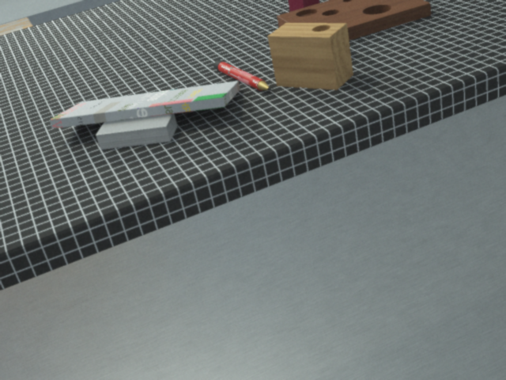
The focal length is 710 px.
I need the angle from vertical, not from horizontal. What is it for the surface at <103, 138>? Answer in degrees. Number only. 1
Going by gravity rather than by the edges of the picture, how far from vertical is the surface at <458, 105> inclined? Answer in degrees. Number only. 0
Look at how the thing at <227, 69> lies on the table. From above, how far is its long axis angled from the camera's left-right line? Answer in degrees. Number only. 60
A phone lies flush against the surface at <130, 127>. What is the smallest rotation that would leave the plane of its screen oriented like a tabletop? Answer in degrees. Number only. 1
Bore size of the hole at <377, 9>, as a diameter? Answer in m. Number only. 0.03
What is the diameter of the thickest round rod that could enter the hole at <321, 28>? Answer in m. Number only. 0.02
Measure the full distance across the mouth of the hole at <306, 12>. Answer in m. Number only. 0.03
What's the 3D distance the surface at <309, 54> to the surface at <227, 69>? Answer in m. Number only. 0.12
